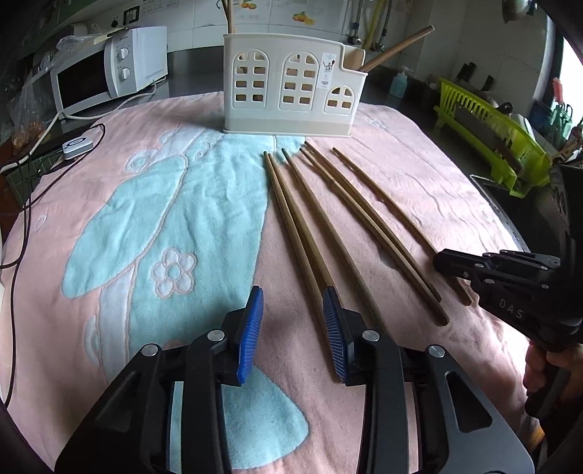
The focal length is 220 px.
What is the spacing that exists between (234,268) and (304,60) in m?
0.250

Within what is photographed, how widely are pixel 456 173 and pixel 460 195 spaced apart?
0.263 ft

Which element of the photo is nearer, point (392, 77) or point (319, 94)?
point (319, 94)

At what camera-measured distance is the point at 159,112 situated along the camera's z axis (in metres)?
0.334

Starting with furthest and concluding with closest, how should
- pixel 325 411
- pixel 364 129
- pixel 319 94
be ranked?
pixel 364 129
pixel 319 94
pixel 325 411

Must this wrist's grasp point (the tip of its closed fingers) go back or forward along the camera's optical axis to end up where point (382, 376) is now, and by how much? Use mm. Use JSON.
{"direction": "back", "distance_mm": 77}

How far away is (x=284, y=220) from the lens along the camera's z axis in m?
0.187

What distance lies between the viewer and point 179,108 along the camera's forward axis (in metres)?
0.351

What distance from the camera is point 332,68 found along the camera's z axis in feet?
0.738

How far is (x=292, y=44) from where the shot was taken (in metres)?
0.194

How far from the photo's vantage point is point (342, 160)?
26.4cm

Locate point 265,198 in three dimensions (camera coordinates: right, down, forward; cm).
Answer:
(-2.5, -3.4, 20.2)

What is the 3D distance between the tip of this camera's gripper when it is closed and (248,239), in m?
0.062

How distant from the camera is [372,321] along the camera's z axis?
0.455 ft

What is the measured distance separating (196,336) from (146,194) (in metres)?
0.151

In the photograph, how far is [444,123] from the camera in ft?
1.888

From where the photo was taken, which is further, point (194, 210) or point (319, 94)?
point (319, 94)

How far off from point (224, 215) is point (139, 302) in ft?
0.327

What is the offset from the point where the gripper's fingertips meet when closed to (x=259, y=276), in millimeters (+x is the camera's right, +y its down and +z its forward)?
(-23, -7, 23)

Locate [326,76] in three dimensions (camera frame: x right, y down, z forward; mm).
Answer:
(42, -204, 234)

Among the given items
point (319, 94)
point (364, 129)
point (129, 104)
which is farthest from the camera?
point (129, 104)

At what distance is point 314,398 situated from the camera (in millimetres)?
105

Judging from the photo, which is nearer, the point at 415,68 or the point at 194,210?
the point at 194,210

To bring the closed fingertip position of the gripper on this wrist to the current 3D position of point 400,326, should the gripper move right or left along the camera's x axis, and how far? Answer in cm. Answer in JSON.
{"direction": "right", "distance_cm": 7.6}

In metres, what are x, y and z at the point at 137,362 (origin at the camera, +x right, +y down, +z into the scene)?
(-0.052, 0.042, 0.052)

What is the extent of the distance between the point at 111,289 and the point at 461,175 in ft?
1.668

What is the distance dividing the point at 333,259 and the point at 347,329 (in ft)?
0.303
